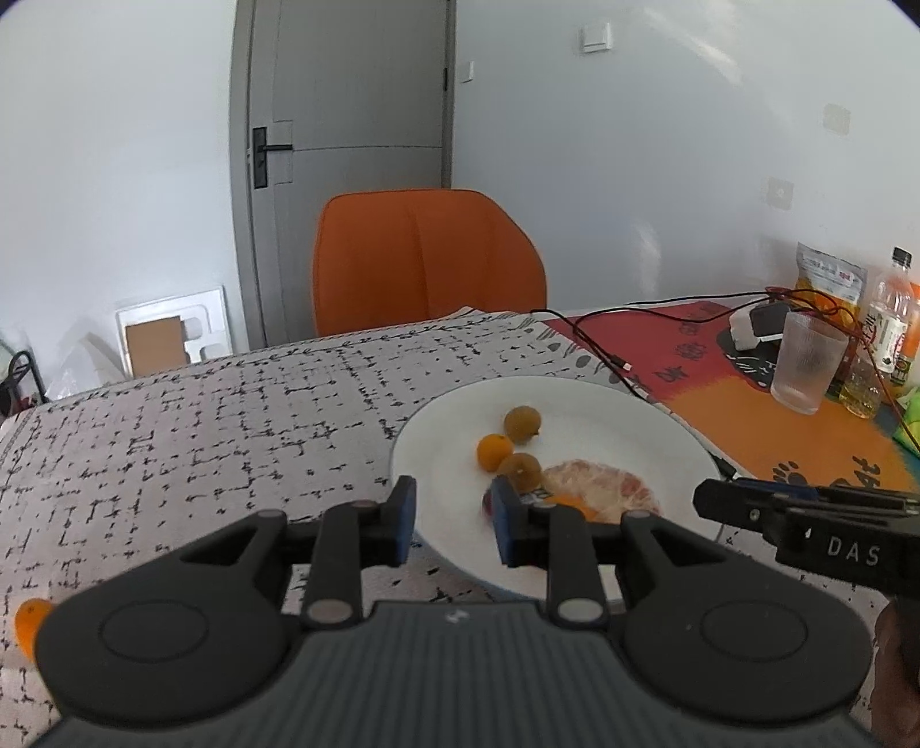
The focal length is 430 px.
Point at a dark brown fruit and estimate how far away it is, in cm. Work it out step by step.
Position in the image: (522, 468)
Endpoints: (507, 457), (538, 487)
Span in pixels = √((538 − 507)² + (487 − 457)²) = 43 px
Real span ≈ 2.7 cm
Distance from the camera = focal length × real span ÷ span in pixels = 430 × 2.7 ÷ 43 = 27.0 cm
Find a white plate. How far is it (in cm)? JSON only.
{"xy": [589, 422], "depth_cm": 31.7}
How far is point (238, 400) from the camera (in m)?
0.361
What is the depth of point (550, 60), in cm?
98.1
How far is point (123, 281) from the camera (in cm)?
122.8
